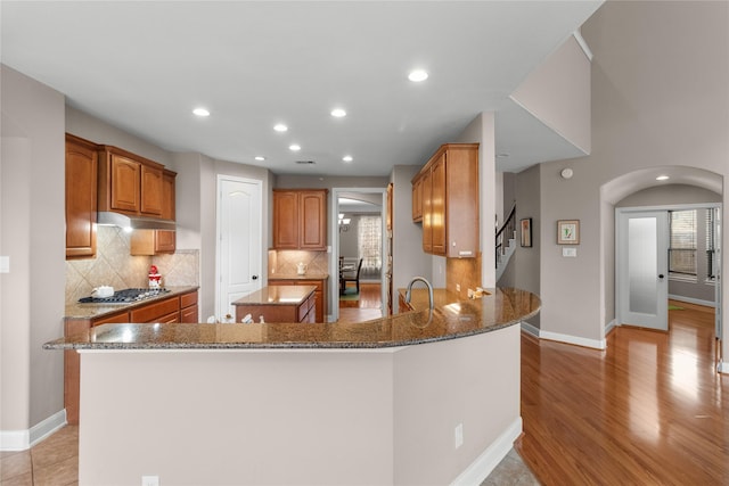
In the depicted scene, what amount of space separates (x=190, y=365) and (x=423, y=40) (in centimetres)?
214

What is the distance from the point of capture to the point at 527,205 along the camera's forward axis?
221 inches

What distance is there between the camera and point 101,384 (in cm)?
158

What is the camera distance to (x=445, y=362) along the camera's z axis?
1846 mm

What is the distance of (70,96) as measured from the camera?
2840 millimetres

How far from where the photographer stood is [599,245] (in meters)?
4.75

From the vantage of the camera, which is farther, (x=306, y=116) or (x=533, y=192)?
(x=533, y=192)

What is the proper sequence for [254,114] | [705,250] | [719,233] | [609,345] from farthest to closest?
[705,250] → [609,345] → [719,233] → [254,114]

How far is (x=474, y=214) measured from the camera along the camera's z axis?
3.21m

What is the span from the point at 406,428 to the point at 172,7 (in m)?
2.39

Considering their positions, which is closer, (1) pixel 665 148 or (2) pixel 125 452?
(2) pixel 125 452

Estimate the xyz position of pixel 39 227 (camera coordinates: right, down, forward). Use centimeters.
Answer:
(-241, -12, 256)

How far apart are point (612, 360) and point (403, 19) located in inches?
182

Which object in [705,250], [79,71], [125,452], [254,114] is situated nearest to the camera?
[125,452]

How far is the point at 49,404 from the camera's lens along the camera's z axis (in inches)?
105

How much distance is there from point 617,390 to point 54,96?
18.5 feet

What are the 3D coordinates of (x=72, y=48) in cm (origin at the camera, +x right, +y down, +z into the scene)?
(-181, -121, 214)

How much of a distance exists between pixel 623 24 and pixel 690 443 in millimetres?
4964

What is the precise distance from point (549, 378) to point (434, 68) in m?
3.37

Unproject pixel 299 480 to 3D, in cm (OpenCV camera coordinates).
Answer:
(-30, 109, 158)

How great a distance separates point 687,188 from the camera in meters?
5.38

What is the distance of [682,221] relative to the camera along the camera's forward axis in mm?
7953
